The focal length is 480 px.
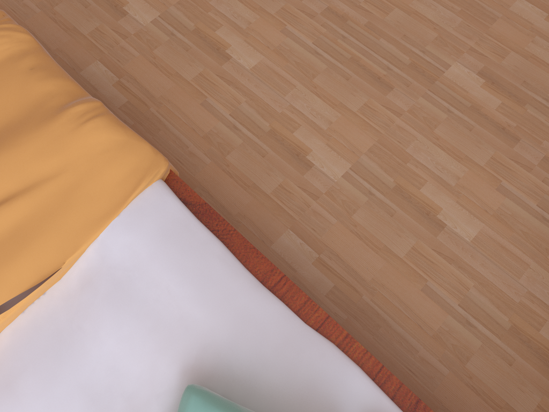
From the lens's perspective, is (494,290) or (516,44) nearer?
(494,290)

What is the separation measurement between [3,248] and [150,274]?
0.28 metres

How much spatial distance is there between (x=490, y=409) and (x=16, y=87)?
1285 millimetres

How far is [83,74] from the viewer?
146cm

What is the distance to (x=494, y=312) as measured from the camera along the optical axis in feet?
3.84

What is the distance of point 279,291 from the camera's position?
2.98 ft

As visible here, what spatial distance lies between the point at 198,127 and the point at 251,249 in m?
0.57

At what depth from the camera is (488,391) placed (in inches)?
43.3

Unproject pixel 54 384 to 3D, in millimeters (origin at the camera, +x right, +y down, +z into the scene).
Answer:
(-375, 305, 812)

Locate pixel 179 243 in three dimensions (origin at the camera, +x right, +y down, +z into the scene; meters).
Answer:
(-0.18, 0.07, 0.92)

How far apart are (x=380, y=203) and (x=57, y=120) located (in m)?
0.81

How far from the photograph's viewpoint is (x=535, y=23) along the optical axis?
1.54 m

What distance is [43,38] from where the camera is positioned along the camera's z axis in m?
1.51

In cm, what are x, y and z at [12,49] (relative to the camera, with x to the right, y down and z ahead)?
(-61, -36, 110)

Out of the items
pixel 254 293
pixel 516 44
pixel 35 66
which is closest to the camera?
pixel 254 293

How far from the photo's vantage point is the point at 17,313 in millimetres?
867

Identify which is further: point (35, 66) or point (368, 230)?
point (368, 230)

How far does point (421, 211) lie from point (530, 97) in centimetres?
52

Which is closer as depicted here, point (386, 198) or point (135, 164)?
point (135, 164)

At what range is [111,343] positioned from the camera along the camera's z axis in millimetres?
839

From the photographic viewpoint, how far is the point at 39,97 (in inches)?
40.9

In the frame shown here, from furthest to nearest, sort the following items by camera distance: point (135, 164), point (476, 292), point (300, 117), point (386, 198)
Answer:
point (300, 117) → point (386, 198) → point (476, 292) → point (135, 164)

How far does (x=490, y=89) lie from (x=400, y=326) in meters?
0.78
